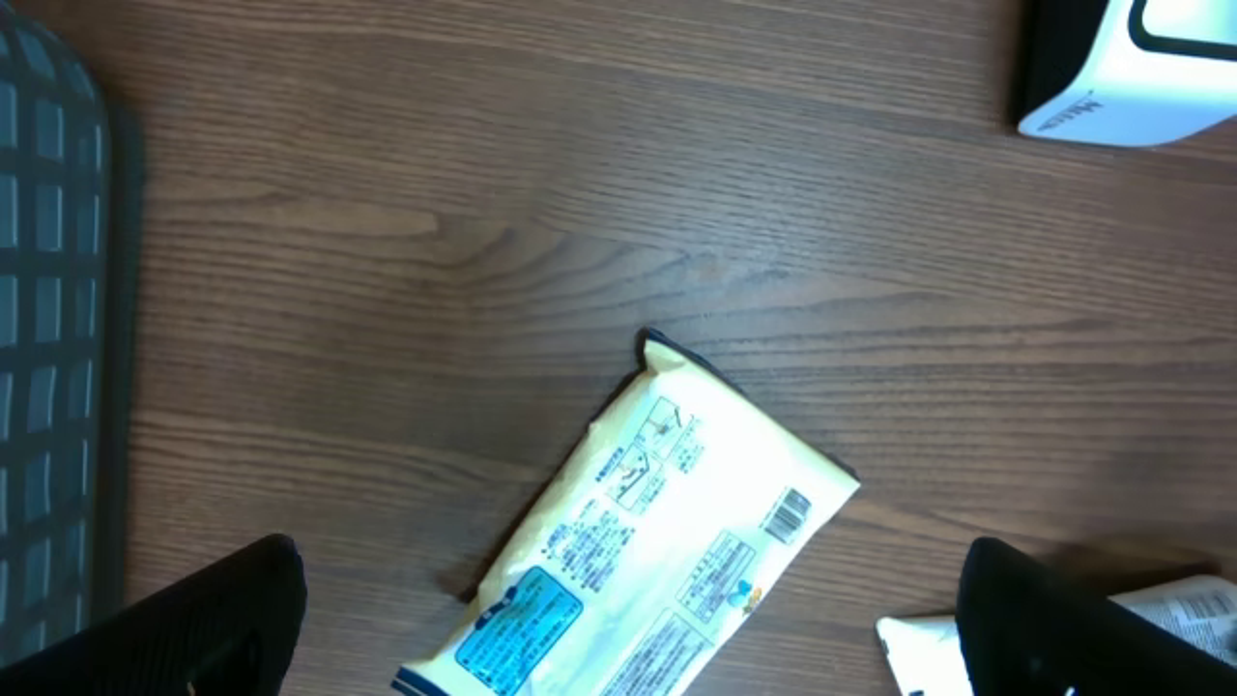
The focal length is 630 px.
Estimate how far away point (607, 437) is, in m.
0.327
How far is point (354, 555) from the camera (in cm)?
34.0
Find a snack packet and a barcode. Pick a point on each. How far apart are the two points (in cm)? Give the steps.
Snack packet: pixel (689, 499), depth: about 31.8 cm
Barcode: pixel (787, 519), depth: about 30.9 cm
Offset across the image: about 4.8 cm
Depth offset = 31.8 - 30.9 = 0.9 cm
Straight-line distance = sqrt(offset across the image^2 + depth offset^2) = sqrt(4.8^2 + 0.9^2) = 4.9 cm
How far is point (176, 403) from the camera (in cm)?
32.9
